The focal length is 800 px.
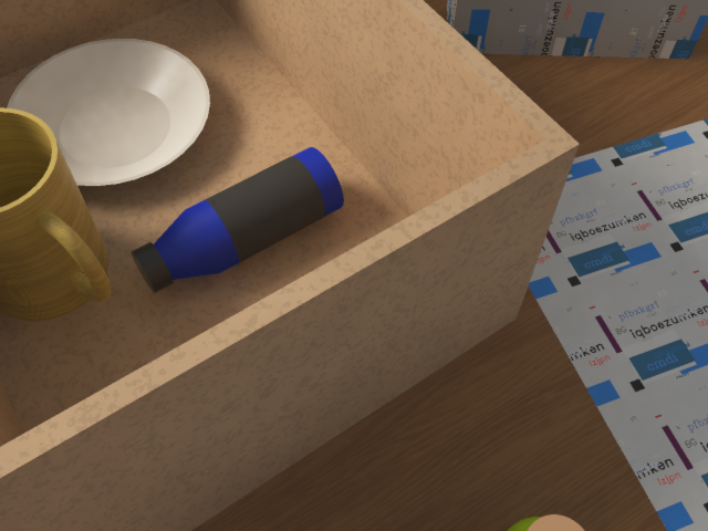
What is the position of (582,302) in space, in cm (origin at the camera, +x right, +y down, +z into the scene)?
(15.1, 2.4, 52.3)

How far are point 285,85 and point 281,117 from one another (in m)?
0.034

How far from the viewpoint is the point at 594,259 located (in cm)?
54.2

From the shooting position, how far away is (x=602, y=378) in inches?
19.42

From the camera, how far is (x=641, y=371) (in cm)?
49.6

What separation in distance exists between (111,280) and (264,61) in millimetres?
224

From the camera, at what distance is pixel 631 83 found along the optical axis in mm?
634

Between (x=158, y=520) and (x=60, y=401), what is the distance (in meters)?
0.119

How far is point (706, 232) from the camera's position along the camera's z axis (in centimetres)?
55.4

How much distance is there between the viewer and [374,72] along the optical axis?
19.42 inches

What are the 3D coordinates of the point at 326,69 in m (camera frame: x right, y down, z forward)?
(-0.019, -0.136, 0.552)

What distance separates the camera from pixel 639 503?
1.481ft

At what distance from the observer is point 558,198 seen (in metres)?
0.408

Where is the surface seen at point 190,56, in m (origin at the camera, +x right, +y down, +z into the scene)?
(-0.130, -0.167, 0.641)

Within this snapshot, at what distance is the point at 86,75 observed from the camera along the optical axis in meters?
0.613
